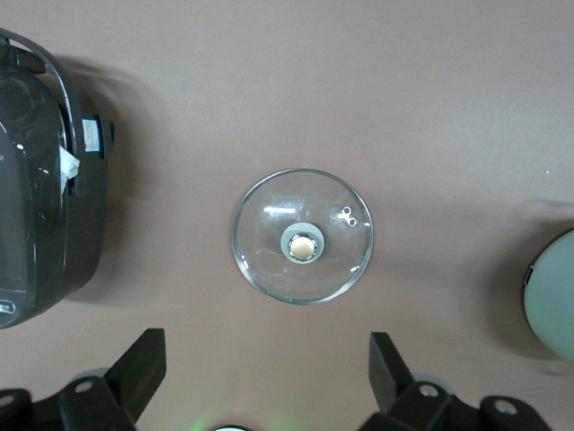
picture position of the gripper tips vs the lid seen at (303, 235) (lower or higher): Lower
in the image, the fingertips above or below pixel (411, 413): Above
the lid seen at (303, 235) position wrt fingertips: Right 3 cm; up 0 cm; forward 39 cm
